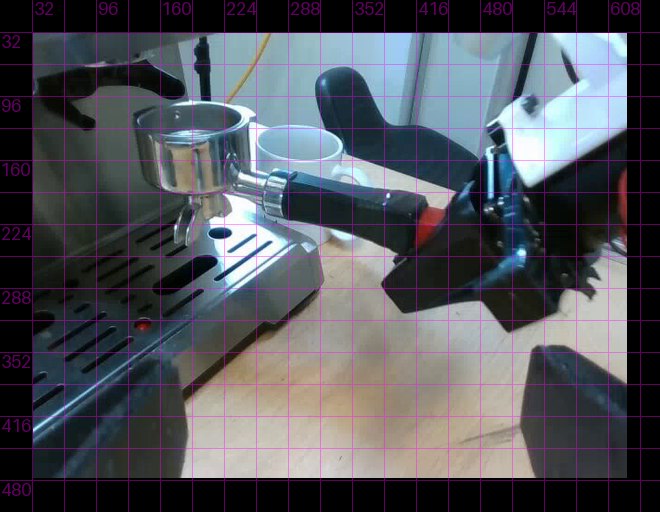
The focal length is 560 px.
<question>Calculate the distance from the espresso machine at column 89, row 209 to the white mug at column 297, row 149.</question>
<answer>219 millimetres.</answer>
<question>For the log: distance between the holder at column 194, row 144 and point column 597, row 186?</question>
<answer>189 millimetres.</answer>
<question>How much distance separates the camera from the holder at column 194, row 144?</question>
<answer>288 millimetres.</answer>
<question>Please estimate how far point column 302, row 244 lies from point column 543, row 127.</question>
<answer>262 millimetres.</answer>
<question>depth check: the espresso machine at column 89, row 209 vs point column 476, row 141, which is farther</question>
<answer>Point column 476, row 141.</answer>
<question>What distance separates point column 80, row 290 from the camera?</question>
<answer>383 millimetres.</answer>
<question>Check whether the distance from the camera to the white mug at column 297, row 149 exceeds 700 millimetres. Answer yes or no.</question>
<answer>No.</answer>
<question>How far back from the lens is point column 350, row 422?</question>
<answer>382 millimetres.</answer>
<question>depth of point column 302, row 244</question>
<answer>455 millimetres.</answer>
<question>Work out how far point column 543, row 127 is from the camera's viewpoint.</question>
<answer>219 millimetres.</answer>
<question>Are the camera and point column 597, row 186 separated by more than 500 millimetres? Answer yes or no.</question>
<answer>No.</answer>
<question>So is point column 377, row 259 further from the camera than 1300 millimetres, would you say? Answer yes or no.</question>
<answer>No.</answer>
